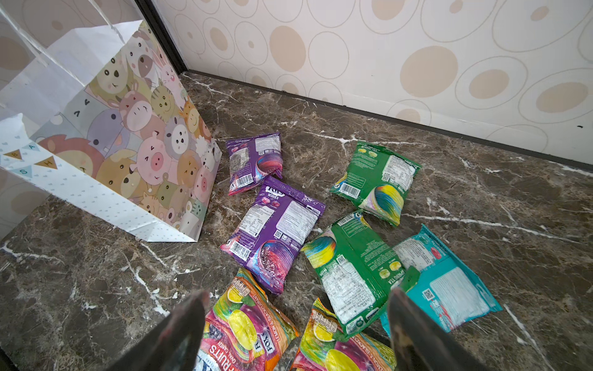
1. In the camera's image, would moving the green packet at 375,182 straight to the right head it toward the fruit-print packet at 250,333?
No
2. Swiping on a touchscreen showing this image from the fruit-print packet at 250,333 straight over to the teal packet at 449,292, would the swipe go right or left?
Right
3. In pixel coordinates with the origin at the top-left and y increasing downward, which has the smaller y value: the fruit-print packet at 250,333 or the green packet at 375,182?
The green packet
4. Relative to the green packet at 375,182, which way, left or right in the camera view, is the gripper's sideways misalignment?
Left
